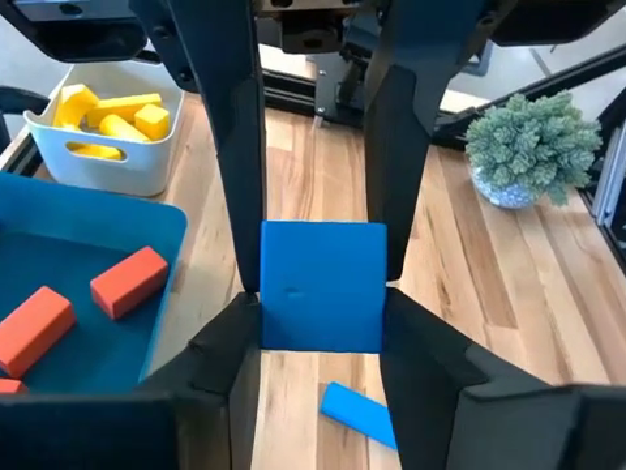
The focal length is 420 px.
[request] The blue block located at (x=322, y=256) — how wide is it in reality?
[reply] 2.8 centimetres
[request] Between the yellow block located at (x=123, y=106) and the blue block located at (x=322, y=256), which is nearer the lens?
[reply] The blue block
